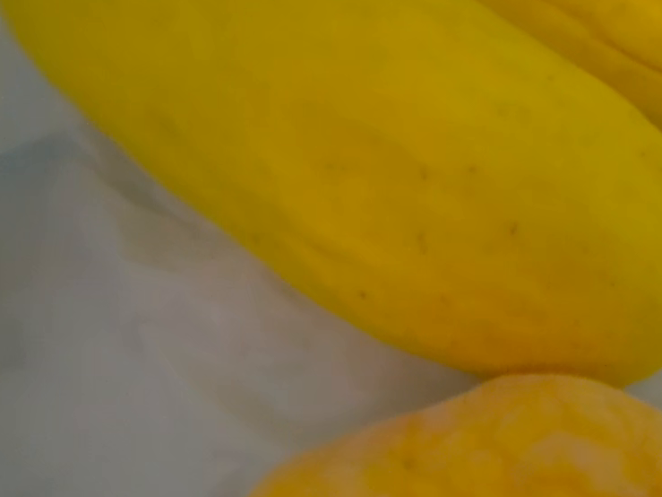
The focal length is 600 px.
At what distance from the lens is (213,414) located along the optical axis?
0.404 ft

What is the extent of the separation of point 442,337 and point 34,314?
84mm

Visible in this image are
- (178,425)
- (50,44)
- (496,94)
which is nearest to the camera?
(496,94)

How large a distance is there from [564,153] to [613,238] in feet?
0.043

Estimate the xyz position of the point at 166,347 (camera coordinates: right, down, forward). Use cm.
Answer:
(-2.8, 1.7, 13.0)

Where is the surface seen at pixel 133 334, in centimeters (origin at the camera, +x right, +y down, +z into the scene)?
(-3.4, 1.5, 13.2)

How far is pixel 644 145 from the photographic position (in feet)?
0.261

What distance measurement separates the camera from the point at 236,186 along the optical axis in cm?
9.1

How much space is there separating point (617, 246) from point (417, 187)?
0.029 m

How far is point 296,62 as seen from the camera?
3.37 inches

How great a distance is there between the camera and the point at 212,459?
12.0 centimetres

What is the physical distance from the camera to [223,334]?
12.8 cm

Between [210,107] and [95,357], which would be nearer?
[210,107]

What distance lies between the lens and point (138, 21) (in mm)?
94

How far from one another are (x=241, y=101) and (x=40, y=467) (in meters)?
0.074

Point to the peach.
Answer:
[464,491]

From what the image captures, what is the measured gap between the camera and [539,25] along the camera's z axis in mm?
95

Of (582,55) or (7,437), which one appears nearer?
(582,55)
